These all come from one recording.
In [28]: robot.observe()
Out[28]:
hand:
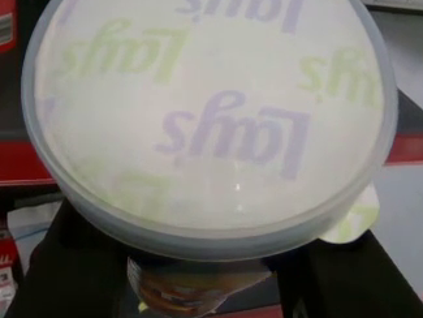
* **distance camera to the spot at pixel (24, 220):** 28.4 inches
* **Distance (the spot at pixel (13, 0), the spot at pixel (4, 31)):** 1.4 inches
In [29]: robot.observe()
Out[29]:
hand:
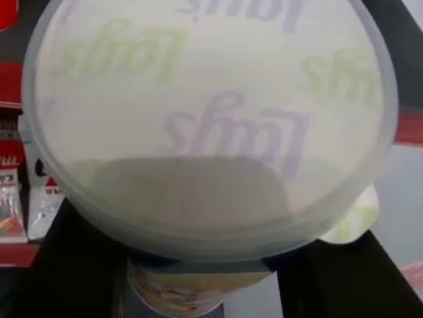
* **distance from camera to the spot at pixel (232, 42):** 3.1 inches
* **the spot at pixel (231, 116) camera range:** 2.9 inches
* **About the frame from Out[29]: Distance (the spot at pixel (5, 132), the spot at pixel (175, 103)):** 29.2 inches
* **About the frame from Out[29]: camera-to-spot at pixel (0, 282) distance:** 38.2 inches
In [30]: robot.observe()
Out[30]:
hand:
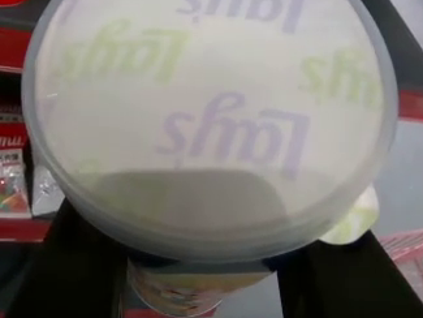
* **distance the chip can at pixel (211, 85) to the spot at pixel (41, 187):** 28.6 inches
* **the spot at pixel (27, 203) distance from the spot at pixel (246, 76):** 28.6 inches
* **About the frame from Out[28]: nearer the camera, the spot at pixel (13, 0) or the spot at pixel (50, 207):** the spot at pixel (13, 0)
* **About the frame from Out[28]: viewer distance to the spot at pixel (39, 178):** 14.9 inches
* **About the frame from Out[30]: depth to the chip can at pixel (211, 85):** 2.9 inches
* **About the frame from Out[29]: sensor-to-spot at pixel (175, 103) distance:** 2.9 inches
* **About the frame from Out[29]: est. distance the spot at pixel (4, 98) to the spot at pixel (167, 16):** 12.6 inches
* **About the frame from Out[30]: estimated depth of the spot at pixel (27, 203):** 28.3 inches
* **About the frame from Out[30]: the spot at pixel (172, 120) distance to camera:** 2.8 inches
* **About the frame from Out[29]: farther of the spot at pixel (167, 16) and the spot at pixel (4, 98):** the spot at pixel (4, 98)
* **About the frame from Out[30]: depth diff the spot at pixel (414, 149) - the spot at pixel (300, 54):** 84.5 inches
